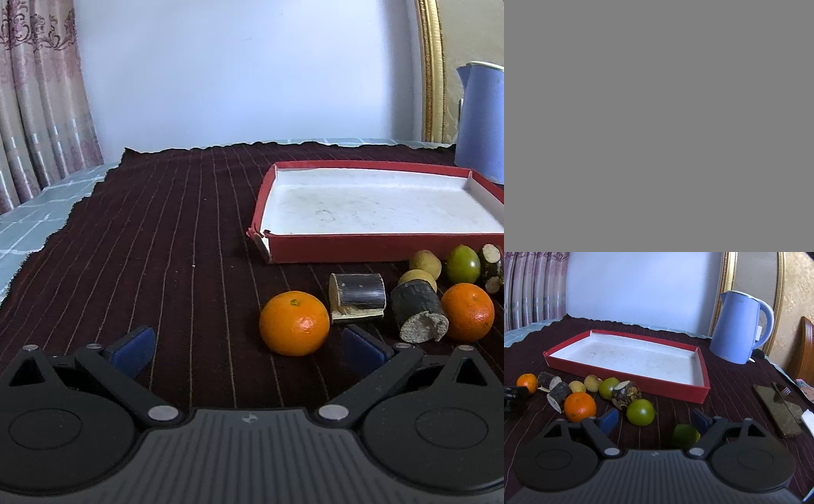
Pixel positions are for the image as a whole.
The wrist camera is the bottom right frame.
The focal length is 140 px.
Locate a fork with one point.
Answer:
(785, 390)

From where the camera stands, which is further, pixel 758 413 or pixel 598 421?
pixel 758 413

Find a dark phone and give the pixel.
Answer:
[779,409]

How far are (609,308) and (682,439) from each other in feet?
3.363

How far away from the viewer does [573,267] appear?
31.44 inches

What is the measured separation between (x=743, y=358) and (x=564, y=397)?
19.10 inches

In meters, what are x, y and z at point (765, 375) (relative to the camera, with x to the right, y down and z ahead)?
(0.347, 0.001, 0.359)

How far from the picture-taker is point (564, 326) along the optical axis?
1.742 feet

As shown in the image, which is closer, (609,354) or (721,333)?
(609,354)

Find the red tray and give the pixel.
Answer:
[628,378]

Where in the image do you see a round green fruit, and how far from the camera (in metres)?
(640, 412), 0.160 metres

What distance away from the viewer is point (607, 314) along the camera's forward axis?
94.5 cm

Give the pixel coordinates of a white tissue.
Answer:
[809,418]

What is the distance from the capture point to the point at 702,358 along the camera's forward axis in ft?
0.977

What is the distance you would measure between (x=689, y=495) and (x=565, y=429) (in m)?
0.074

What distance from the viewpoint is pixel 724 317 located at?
0.393 meters

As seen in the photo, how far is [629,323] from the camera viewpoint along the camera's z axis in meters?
0.640

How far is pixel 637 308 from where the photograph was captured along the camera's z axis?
0.880 metres

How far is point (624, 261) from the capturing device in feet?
2.396

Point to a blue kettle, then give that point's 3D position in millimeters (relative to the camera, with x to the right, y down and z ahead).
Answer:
[738, 329], at (255, -139, 371)

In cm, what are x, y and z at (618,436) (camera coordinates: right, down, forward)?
(-4.1, 7.0, 15.0)

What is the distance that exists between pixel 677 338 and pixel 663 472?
1.667 feet

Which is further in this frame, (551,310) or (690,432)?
(551,310)
